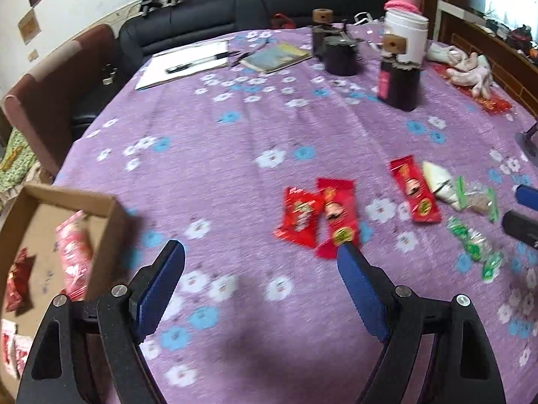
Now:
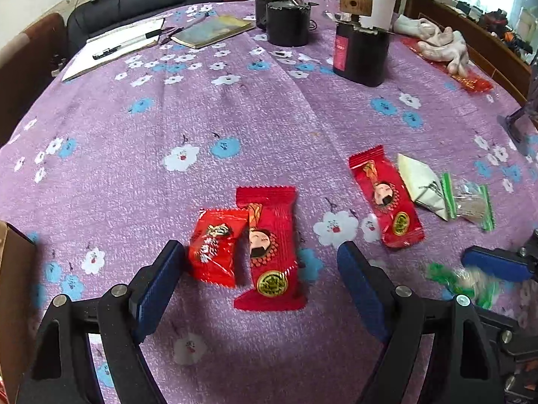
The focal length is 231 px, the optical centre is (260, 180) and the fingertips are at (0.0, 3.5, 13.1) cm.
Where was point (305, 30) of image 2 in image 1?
[354, 62]
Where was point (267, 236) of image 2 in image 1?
[340, 206]
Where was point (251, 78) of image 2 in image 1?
[317, 102]
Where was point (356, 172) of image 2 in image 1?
[394, 172]
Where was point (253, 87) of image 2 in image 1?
[320, 109]
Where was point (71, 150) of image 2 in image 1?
[167, 146]
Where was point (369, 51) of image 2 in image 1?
[405, 83]
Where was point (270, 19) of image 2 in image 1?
[326, 52]
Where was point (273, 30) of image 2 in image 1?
[329, 61]
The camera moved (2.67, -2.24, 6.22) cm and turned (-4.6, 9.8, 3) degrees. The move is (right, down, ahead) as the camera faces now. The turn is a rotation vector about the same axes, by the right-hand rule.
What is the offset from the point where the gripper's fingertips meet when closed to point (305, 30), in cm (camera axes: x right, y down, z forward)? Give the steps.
Match in image 1: (354, 62)
Lens distortion: too large to triangulate
Depth ≈ 24.4 cm
Right of the camera ≈ 5.6 cm
Down from the camera ≈ -18.9 cm
From the fingertips = (right, down, depth) - fingertips = (5.6, -18.9, 24.4) - (0.0, 3.5, 13.1) = (5.6, -22.4, 11.3) cm
Between the fingers? no
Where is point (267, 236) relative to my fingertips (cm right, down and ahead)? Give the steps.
Match in image 1: (340, 206)
Lens distortion: small
Corrected for the turn = (340, 206) rotated by (4.6, -9.8, -3) degrees = (298, 184)
Parallax in y = 184 - 236 = -52 px
Pixels from centre = 184 - 180 = 4 px
Depth = (focal length * move down - pixels from centre * move ahead) / parallax = (231 * (-2.24) - 4 * 6.22) / (-52) = (-517.44 - 24.88) / (-52) = -542.32 / (-52) = 10.4 cm
Right of the camera = (x - centre x) * depth / focal length = (267 - 260) * 10.4 / 231 = 0.3 cm
Down from the camera = (y - centre y) * depth / focal length = (236 - 180) * 10.4 / 231 = 2.5 cm
From the fingertips = (right, down, depth) - fingertips = (0.3, 2.5, 10.4) - (0.0, 3.5, 13.1) = (0.3, -1.0, -2.7) cm
Between the fingers? maybe
